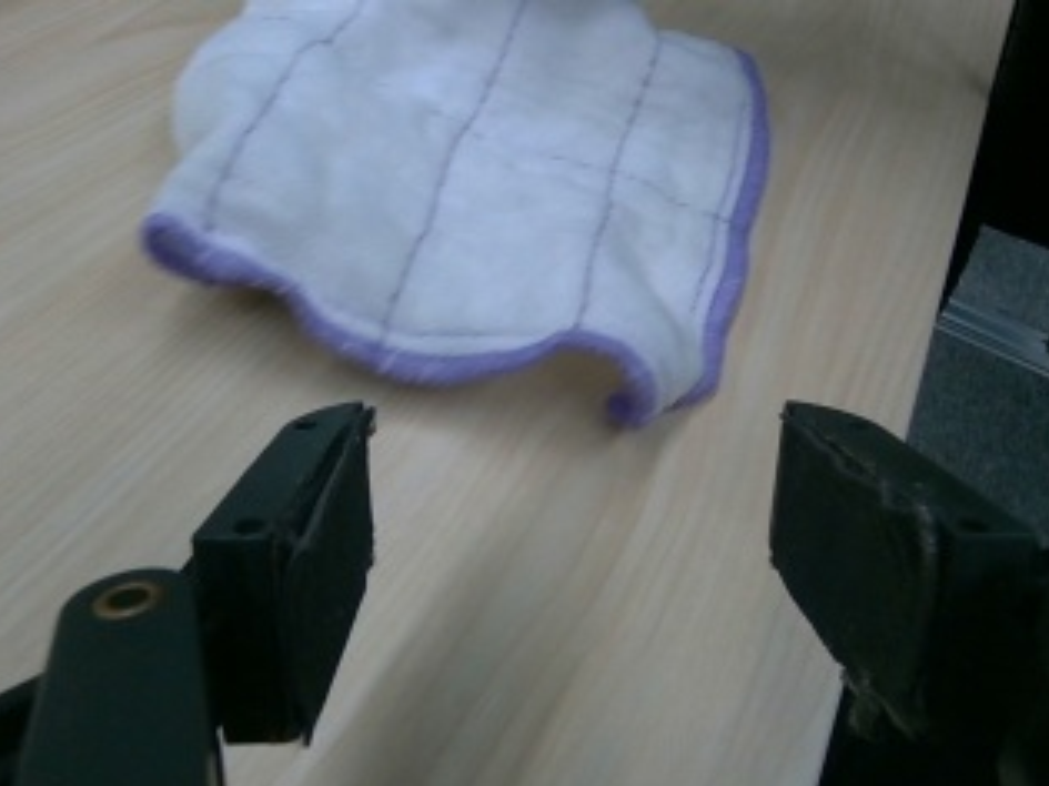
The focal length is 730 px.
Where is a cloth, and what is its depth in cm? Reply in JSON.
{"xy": [471, 171], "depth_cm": 19.9}
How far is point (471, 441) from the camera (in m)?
0.16
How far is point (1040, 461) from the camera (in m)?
1.07
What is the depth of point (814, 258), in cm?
21.3
